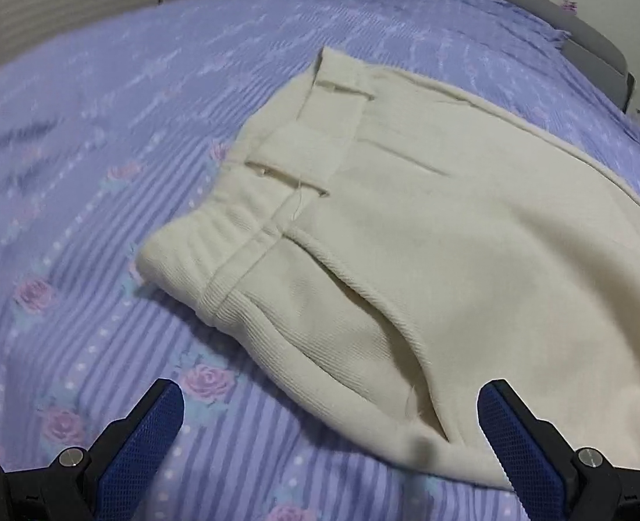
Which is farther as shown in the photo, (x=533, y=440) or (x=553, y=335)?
(x=553, y=335)

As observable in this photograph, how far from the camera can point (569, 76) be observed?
1104 millimetres

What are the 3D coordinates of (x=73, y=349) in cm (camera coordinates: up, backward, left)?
(-3.6, -12.2, 10.6)

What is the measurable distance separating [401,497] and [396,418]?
0.108 ft

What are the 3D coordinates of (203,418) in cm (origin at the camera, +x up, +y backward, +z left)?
(-5.9, -12.1, 4.5)

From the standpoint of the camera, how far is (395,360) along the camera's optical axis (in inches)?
5.27

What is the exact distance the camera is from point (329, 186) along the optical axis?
17.7 centimetres

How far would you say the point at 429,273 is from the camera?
0.156 m

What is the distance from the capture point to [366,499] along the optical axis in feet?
0.370

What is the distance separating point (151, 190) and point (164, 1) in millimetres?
1666

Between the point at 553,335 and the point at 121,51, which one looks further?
the point at 121,51

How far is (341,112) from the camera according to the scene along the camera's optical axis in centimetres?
25.2

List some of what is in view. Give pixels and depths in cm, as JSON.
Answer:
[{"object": "elastic waistband", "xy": [230, 229], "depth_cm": 15.2}, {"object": "purple rose-print bedspread", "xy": [43, 235], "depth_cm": 15.4}]

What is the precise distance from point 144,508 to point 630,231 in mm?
434

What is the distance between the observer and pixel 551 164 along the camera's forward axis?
29.3 cm

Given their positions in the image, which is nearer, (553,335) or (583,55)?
(553,335)

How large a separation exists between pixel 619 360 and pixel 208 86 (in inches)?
15.09

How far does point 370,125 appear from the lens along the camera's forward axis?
24.6 centimetres
